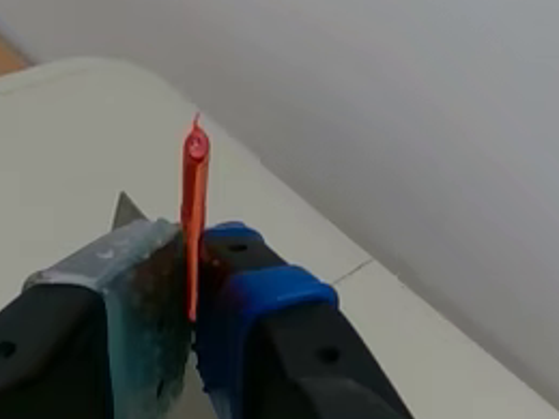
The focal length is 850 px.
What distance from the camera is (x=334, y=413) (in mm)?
79

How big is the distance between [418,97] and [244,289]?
1.955ft

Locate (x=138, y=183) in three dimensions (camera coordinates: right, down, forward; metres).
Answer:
(-0.095, -0.017, 0.568)

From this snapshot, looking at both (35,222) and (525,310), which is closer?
(35,222)

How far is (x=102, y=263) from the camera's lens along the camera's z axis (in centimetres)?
10.9

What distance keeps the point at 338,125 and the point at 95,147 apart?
0.796ft

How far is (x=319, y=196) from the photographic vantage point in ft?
2.573

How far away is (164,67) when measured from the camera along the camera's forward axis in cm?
85.3

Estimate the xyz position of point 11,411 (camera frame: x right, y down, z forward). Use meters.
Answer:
(-0.026, 0.020, 0.080)

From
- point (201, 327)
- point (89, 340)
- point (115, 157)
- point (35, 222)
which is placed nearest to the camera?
point (89, 340)

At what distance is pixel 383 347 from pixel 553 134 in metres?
0.217

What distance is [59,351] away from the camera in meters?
0.090

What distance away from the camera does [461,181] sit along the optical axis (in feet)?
2.248

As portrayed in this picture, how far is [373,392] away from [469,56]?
588mm

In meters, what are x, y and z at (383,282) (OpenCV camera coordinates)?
(0.071, 0.050, 0.577)

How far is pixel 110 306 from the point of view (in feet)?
0.336

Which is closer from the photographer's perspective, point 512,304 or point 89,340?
point 89,340

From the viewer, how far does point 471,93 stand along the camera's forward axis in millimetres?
652

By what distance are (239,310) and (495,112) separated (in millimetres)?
575

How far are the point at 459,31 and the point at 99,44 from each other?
42.0 cm

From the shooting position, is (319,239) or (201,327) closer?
(201,327)

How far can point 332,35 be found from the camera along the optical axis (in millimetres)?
713

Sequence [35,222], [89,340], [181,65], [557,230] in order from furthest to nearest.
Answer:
[181,65] > [557,230] > [35,222] > [89,340]
